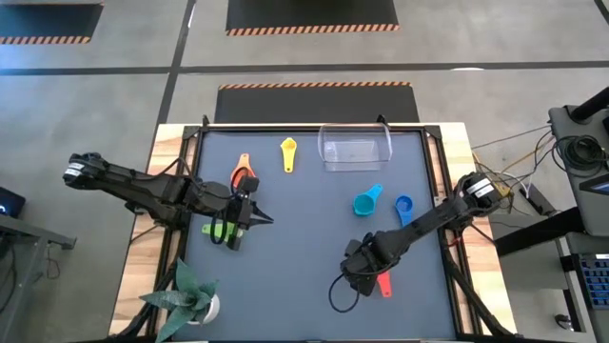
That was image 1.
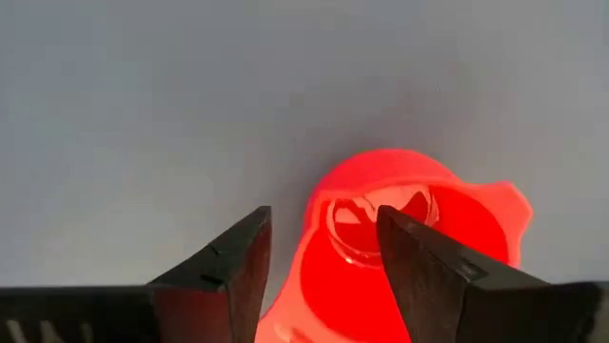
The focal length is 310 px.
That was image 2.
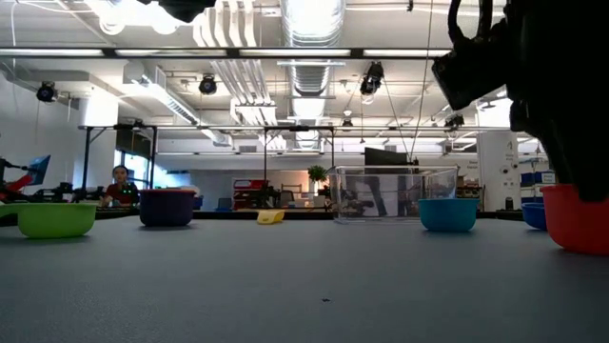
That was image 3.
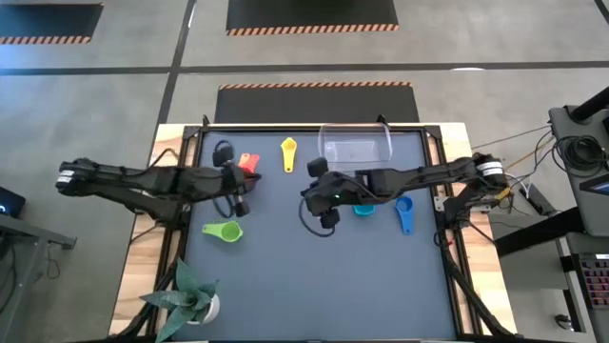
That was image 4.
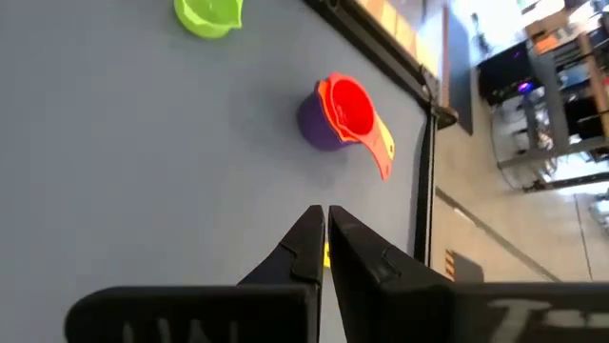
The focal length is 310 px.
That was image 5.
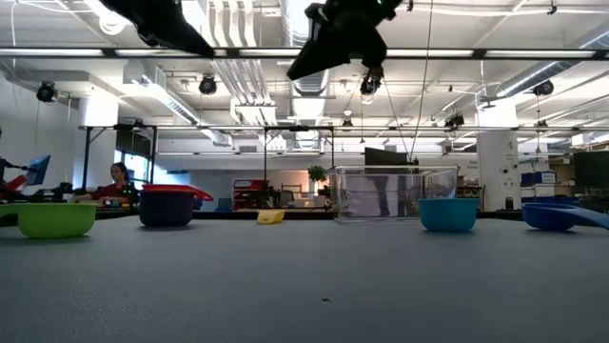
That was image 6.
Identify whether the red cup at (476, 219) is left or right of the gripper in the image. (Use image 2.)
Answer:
Right.
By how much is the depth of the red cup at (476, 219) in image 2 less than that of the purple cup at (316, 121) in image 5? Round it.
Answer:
25 cm.
